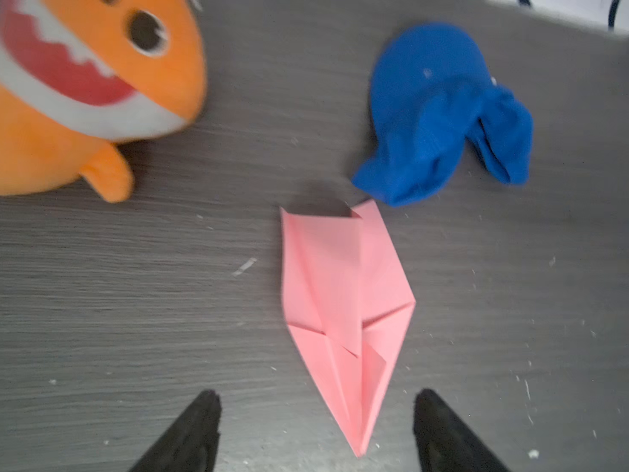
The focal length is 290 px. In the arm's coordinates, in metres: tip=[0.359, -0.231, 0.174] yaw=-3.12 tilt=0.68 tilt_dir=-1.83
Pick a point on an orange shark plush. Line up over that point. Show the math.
Orange shark plush: pixel (49, 97)
Spot straight below the gripper: (268, 344)
Gap right in the picture ≈ -0.143 m
Gap up in the picture ≈ 0.150 m
Picture right, in the arm's axes = (cos(yaw), sin(yaw)) = (cos(-3.12), sin(-3.12)) = (-1.000, -0.022)
Picture up, in the arm's axes = (-sin(yaw), cos(yaw)) = (0.022, -1.000)
Move = gap right × picture right + gap up × picture up = -0.143 × (-1.000, -0.022) + 0.150 × (0.022, -1.000) = (0.146, -0.147) m
Target = tip + move = (0.359, -0.231) + (0.146, -0.147) = (0.505, -0.378) m
Length of the move = √(0.146² + (-0.147)²) = 0.207 m
Lined up before moving (within 0.02 m)? 0.207 ≥ 0.02, so no
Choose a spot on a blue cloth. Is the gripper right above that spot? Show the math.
Blue cloth: pixel (439, 115)
Spot straight below the gripper: (268, 344)
Gap right in the picture ≈ 0.138 m
Gap up in the picture ≈ 0.181 m
Picture right, in the arm's axes = (cos(yaw), sin(yaw)) = (cos(-3.12), sin(-3.12)) = (-1.000, -0.022)
Picture up, in the arm's axes = (-sin(yaw), cos(yaw)) = (0.022, -1.000)
Move = gap right × picture right + gap up × picture up = 0.138 × (-1.000, -0.022) + 0.181 × (0.022, -1.000) = (-0.134, -0.184) m
Target = tip + move = (0.359, -0.231) + (-0.134, -0.184) = (0.225, -0.415) m
Length of the move = √((-0.134)² + (-0.184)²) = 0.228 m
Lined up (within 0.02 m)? 0.228 ≥ 0.02, so no
